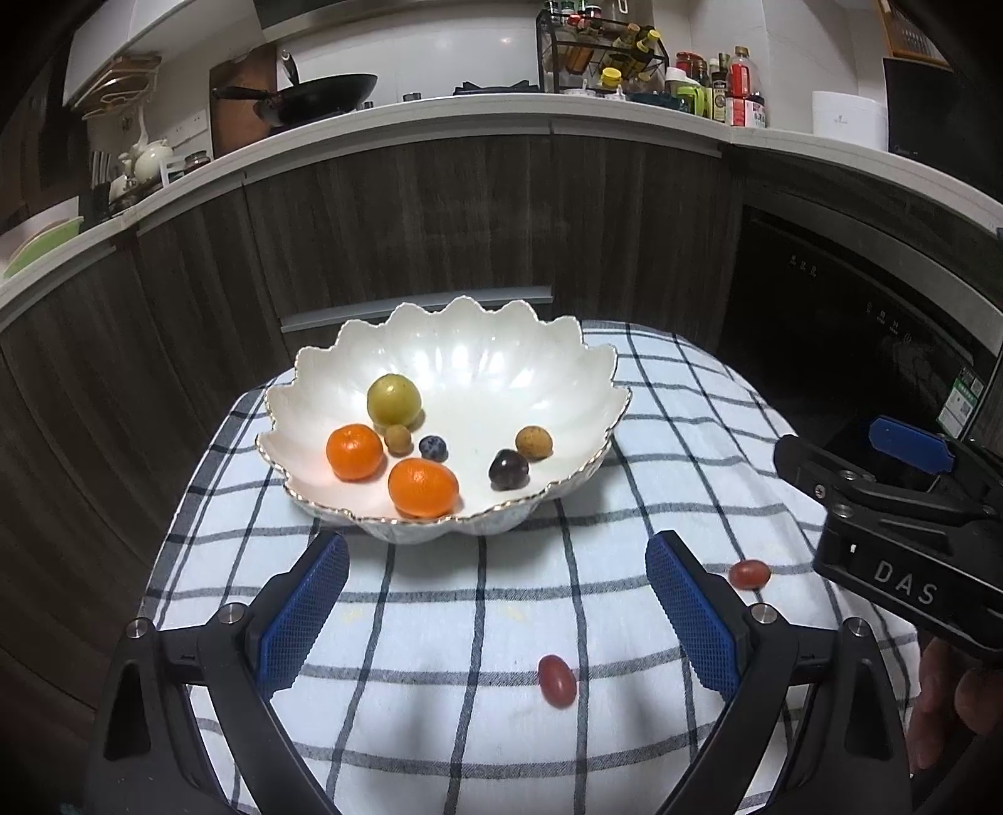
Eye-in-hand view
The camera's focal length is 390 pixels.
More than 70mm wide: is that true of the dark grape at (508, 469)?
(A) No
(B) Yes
A
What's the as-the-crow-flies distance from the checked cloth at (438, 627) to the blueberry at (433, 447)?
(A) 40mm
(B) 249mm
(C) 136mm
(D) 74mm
C
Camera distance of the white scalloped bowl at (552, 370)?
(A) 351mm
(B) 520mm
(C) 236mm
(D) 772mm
A
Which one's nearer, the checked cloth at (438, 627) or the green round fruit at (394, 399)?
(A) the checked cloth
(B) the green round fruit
A
